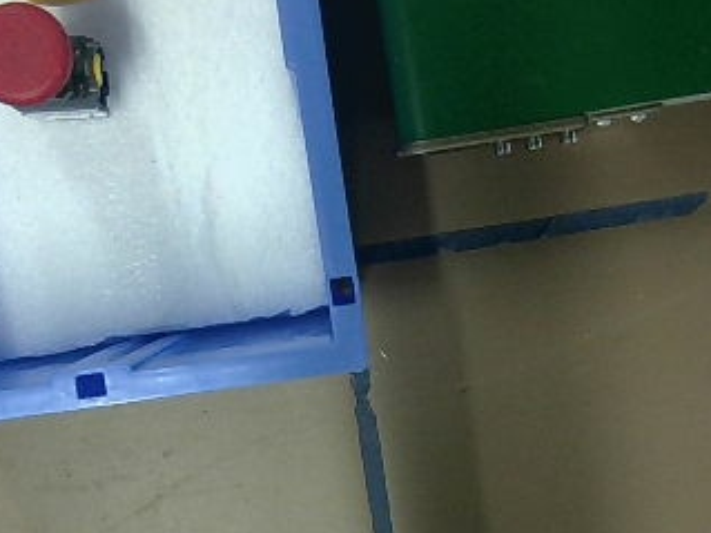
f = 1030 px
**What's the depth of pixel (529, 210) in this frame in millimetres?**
Around 515 mm.

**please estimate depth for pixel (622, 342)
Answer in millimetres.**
Somewhere near 516 mm.

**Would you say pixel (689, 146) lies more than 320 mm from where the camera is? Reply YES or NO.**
YES.

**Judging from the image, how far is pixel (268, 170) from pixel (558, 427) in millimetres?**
Looks like 192 mm.

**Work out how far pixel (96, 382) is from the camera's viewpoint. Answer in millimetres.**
I'd estimate 372 mm.

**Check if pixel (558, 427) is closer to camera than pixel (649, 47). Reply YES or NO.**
NO.

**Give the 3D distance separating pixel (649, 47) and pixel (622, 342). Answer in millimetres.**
Roughly 150 mm in a straight line.

